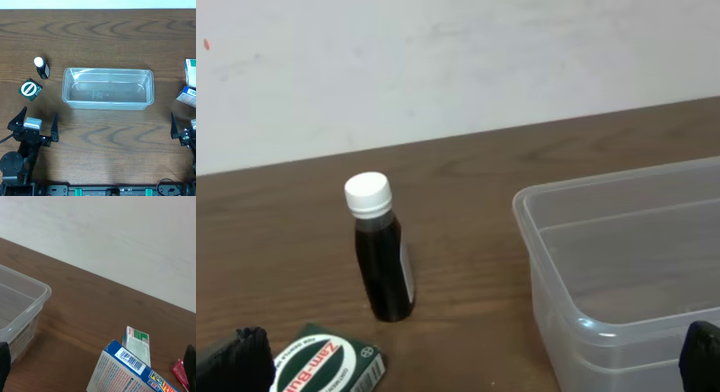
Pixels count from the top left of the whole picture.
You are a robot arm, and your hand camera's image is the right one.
Operator: How much more forward travel do the fingers need to be level with the green Zam-Buk box at column 320, row 376, in millimeters? Use a full sentence.
Robot: Along the gripper's pointing direction, the green Zam-Buk box at column 320, row 376 lies ahead of the fingertips by 125 mm.
Operator: Sideways adjustment for the green Zam-Buk box at column 320, row 376, in millimeters? Use a full sentence.
Robot: The left/right gap between the gripper fingers and the green Zam-Buk box at column 320, row 376 measures 92 mm left.
Operator: Is the white cap at column 368, row 195 to the gripper's left or to its right? Use a full sentence.
Robot: The white cap at column 368, row 195 lies to the gripper's left.
